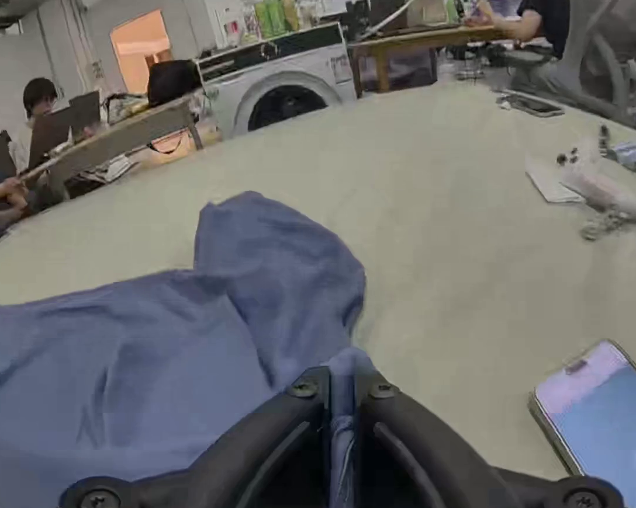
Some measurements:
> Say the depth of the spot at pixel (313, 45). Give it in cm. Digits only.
110
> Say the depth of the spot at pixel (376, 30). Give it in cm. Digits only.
109
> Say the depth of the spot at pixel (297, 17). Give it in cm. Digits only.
105
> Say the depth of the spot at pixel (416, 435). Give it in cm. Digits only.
7
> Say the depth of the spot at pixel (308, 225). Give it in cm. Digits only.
33
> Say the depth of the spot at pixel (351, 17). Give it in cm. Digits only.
635
